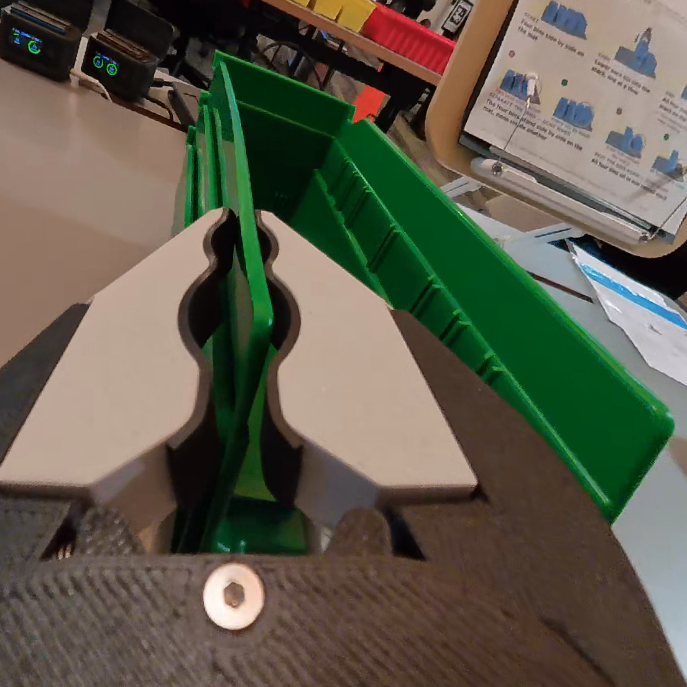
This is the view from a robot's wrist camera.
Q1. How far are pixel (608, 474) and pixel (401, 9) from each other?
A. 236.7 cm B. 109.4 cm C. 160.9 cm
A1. A

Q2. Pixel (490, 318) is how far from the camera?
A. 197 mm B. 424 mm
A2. A

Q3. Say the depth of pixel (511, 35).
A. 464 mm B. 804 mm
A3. A

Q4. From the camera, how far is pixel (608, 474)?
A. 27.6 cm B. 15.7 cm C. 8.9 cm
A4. B

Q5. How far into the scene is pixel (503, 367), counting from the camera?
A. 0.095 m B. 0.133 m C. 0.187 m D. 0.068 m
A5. C

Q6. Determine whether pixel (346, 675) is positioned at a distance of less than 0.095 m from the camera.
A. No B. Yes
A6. B

